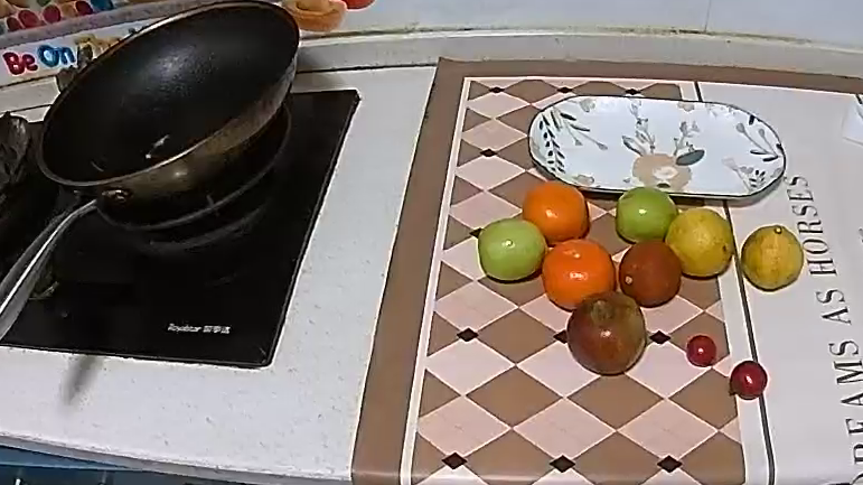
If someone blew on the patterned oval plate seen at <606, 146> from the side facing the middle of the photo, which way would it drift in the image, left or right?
Right.

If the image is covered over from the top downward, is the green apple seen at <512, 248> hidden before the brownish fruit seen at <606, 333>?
Yes.

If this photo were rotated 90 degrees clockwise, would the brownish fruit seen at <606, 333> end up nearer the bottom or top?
Bottom.

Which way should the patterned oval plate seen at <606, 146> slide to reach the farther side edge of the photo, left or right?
Left.

